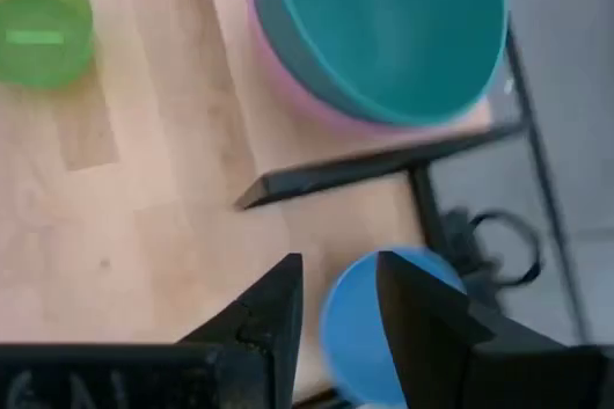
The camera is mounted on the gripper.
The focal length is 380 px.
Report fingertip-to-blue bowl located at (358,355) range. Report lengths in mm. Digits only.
317
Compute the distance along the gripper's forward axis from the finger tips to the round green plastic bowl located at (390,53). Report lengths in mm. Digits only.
179
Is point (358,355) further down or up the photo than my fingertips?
down
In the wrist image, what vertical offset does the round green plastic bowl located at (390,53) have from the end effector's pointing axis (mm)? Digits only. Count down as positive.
-62
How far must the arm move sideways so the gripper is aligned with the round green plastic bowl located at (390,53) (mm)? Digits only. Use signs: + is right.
51
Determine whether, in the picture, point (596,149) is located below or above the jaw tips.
above
